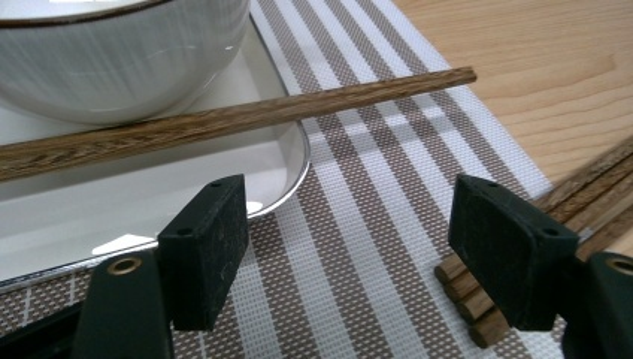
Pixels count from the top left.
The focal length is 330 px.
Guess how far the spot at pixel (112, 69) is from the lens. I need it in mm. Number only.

90

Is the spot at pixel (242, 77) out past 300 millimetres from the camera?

No.

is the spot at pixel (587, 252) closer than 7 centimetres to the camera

No.

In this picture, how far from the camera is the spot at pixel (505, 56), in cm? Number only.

20.7

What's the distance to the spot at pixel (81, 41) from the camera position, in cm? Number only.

8.1

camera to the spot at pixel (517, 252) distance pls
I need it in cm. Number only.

6.8

